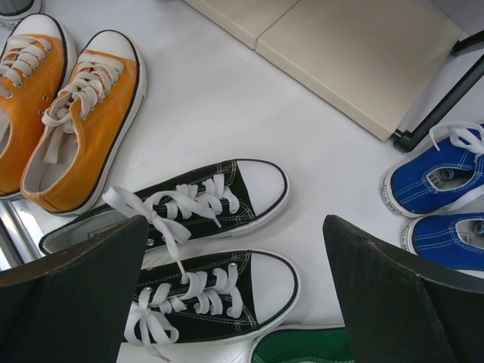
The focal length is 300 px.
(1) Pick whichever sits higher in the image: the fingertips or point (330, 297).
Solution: In the image, the fingertips appear higher than point (330, 297).
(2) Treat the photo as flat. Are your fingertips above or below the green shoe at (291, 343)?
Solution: In the photo, the fingertips are above the green shoe at (291, 343).
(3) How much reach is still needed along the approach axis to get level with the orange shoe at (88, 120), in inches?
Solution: About 6.9 in.
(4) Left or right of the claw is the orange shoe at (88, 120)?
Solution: Left!
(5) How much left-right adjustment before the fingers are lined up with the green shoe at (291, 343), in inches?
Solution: Roughly 2.0 in right for the green shoe at (291, 343).
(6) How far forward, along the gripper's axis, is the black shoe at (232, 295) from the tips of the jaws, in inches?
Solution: The black shoe at (232, 295) is 0.7 in ahead.
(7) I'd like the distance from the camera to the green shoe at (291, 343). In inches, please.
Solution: 11.0 in or so.
